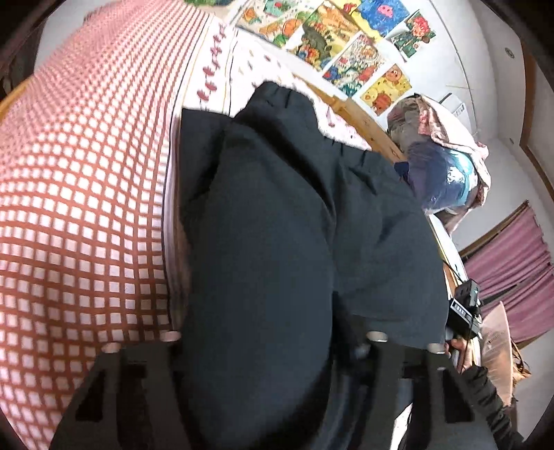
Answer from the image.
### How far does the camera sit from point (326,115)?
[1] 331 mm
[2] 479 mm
2

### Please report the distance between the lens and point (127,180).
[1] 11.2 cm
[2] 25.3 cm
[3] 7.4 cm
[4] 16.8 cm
1

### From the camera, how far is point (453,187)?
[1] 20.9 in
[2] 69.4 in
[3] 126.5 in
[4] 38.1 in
1

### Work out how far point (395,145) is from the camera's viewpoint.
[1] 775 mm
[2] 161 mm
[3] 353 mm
1

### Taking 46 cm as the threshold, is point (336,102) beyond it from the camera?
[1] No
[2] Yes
2

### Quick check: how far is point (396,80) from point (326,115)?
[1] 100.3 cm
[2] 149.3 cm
1

